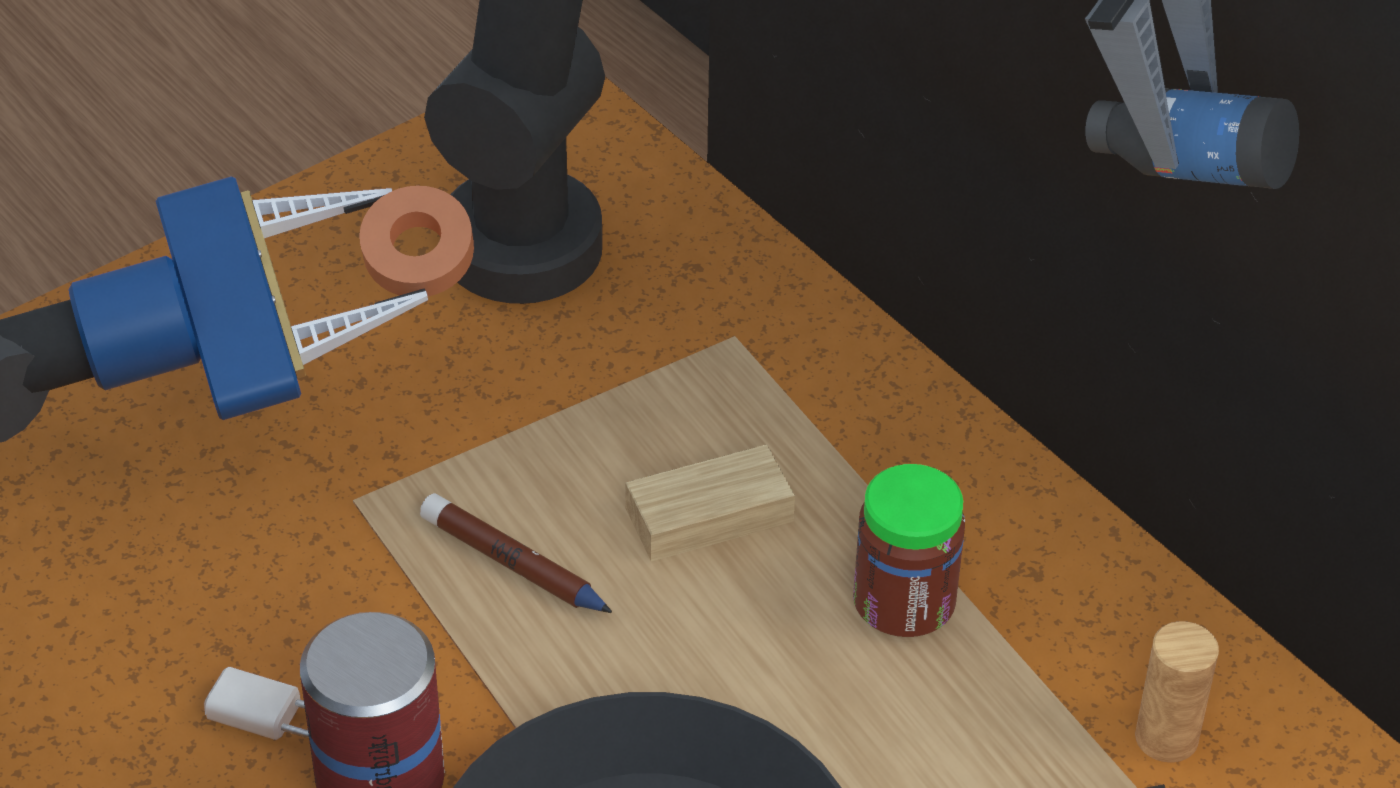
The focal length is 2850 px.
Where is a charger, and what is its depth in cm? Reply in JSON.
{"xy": [254, 704], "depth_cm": 165.8}
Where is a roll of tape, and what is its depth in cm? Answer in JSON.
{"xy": [411, 214], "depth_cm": 178.2}
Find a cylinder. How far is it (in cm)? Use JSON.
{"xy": [1176, 691], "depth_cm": 161.1}
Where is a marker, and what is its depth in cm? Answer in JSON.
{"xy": [511, 553], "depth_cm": 174.0}
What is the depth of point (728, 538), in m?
1.768
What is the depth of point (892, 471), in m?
1.682
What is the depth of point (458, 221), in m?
1.777
